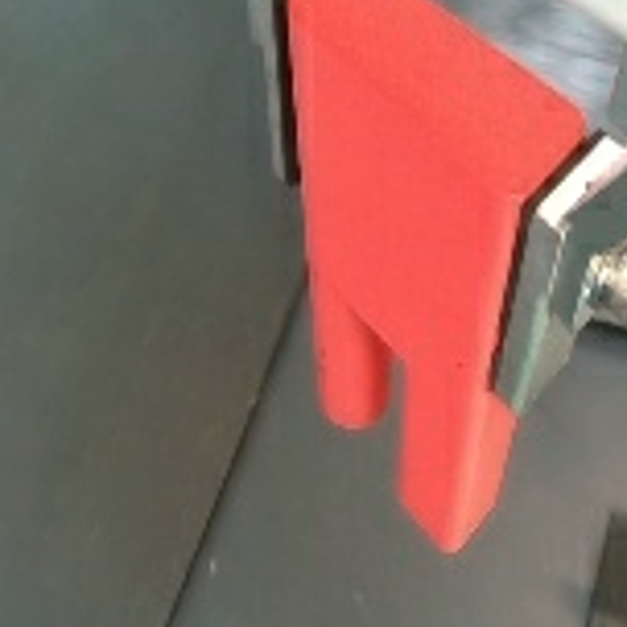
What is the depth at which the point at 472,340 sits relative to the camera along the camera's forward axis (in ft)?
0.416

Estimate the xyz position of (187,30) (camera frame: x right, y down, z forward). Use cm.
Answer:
(-7.7, -13.0, 41.7)

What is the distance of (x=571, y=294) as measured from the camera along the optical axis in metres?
0.106

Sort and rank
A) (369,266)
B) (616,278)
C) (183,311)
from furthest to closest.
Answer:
(183,311)
(369,266)
(616,278)

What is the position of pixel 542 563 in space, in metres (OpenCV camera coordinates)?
(0.123, 0.101, 0.332)

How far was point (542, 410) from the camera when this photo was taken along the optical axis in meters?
0.381

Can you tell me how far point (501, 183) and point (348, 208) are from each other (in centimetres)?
4.4

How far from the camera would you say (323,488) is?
36.7 cm

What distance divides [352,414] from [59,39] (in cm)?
25.3

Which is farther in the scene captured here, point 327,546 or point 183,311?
point 183,311

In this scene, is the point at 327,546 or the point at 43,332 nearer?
the point at 43,332

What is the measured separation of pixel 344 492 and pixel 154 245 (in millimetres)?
148

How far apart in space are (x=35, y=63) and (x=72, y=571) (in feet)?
0.627

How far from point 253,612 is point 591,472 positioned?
7.85 inches

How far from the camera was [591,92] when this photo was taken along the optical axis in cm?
39.7

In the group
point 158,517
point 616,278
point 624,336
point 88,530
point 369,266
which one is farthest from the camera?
point 624,336

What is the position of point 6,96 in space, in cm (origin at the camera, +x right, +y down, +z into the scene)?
(-14.8, -7.8, 33.1)

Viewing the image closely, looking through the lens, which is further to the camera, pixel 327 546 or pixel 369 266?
pixel 327 546

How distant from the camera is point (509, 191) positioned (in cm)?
10.5

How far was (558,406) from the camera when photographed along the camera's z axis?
381 millimetres

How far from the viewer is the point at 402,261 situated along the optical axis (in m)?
0.135

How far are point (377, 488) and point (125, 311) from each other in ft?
0.508

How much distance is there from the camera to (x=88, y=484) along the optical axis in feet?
1.034
